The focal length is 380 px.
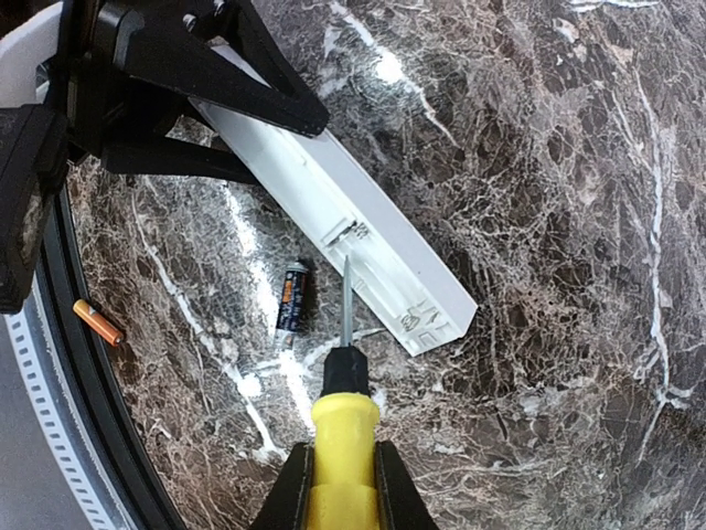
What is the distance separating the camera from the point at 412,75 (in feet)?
0.561

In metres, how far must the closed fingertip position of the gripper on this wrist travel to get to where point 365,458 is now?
0.016

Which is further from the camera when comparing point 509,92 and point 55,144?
point 509,92

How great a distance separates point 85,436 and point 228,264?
19.5 centimetres

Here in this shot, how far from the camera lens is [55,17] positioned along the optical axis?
0.079 metres

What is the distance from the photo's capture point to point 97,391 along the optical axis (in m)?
0.220

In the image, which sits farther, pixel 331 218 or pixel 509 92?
pixel 509 92

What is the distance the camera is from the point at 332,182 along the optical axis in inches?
5.15

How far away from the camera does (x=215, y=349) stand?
200mm

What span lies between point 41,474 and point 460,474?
373 millimetres

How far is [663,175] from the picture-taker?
14.9 cm

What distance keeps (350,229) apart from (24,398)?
329mm

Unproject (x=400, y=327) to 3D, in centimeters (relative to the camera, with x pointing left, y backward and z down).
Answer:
(-2.4, -15.1, 2.5)

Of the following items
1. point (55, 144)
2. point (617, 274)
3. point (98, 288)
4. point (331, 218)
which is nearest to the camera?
point (55, 144)

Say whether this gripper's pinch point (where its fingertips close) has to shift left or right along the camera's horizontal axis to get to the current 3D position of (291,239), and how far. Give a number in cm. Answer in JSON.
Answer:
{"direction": "left", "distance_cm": 2.6}

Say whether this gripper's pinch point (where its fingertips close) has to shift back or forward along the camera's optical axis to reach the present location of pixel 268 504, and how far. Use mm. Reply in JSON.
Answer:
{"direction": "back", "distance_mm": 30}

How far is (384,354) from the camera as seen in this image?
18.3 centimetres

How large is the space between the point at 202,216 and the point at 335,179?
98mm

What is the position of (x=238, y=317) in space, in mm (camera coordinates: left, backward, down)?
(55, -196, 27)

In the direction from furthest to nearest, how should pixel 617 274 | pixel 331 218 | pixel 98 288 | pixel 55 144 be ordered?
pixel 98 288 > pixel 617 274 > pixel 331 218 > pixel 55 144

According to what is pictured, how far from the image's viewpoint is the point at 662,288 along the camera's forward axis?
0.154 meters

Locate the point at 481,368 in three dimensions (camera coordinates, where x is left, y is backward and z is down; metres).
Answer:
(-0.069, -0.175, 0.051)

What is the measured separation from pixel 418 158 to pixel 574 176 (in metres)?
0.080

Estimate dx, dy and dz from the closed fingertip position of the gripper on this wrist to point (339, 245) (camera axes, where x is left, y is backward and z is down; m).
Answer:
(0.002, -0.052, -0.060)

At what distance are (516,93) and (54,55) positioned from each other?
0.658 ft

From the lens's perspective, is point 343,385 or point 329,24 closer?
point 343,385

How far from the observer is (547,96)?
15.9cm
